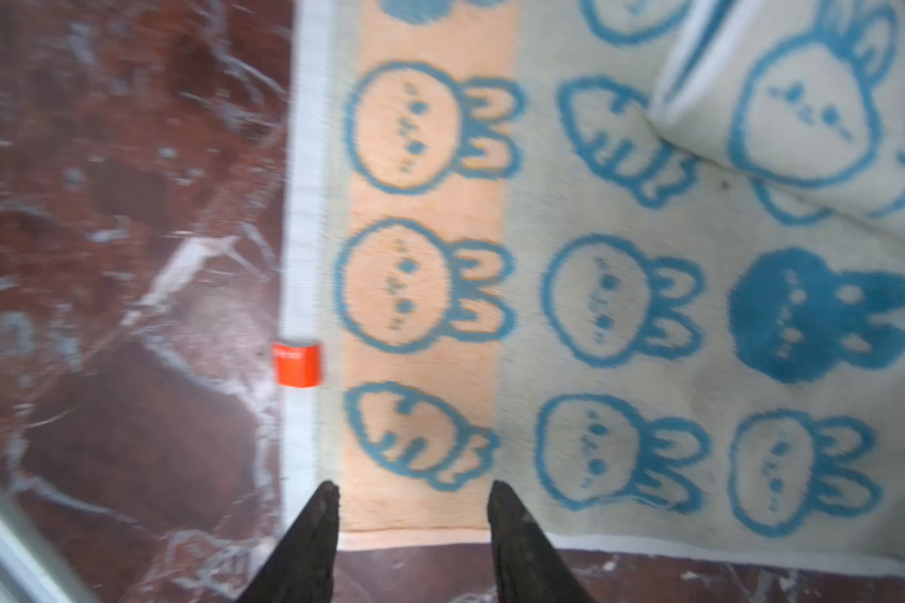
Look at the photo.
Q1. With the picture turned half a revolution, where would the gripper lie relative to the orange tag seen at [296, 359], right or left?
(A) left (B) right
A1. A

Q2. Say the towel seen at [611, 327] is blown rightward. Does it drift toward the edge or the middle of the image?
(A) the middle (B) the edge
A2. B

